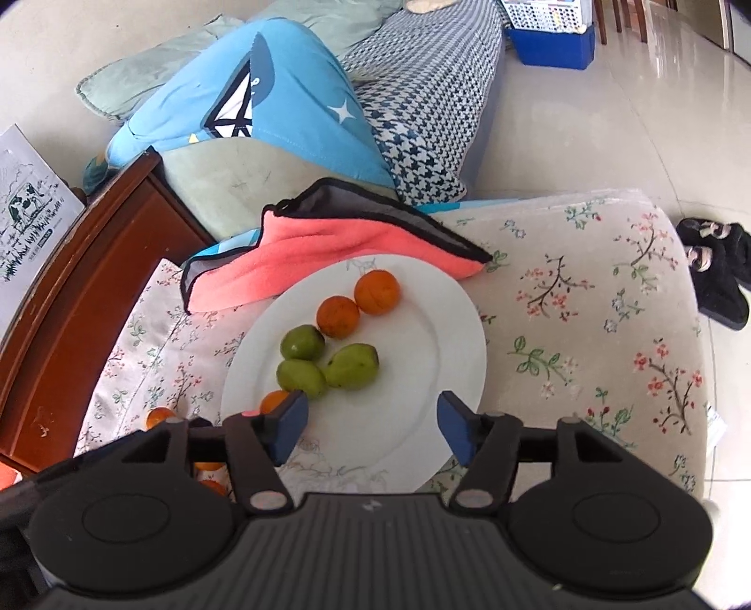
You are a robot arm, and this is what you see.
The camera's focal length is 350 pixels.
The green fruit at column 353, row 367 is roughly 3 centimeters across.
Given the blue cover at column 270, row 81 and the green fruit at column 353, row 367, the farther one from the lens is the blue cover.
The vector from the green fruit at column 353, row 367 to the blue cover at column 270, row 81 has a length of 27 centimeters.
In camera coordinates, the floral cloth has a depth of 20 centimeters.
